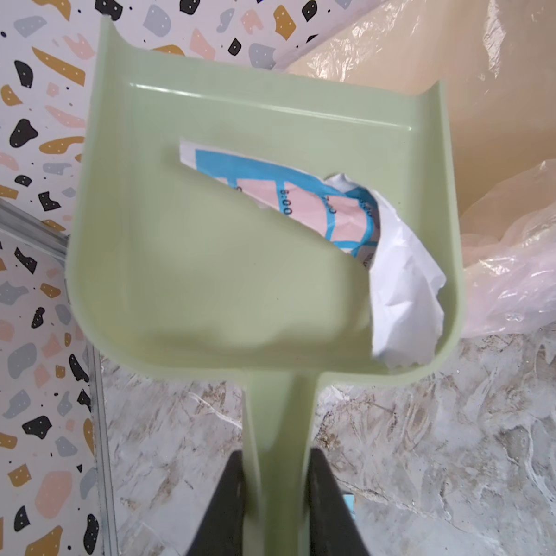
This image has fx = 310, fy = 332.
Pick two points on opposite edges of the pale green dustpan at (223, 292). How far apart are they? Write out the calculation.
Actual size ≈ 11.4 cm
Edges: (67, 270), (461, 327)
Size in pixels = √((461 - 67)² + (327 - 270)²) = 398 px
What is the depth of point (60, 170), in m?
0.508
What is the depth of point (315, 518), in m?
0.064
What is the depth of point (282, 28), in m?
0.442
